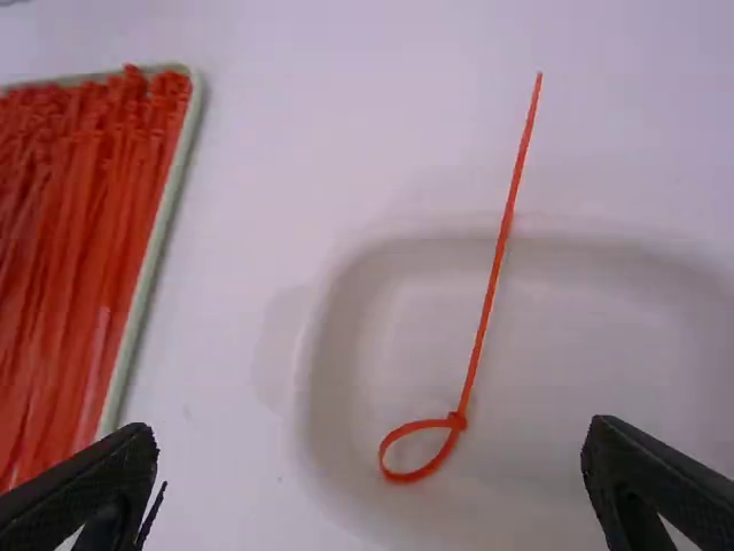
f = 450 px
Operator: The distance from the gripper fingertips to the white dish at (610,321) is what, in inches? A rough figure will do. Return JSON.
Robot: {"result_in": 6}
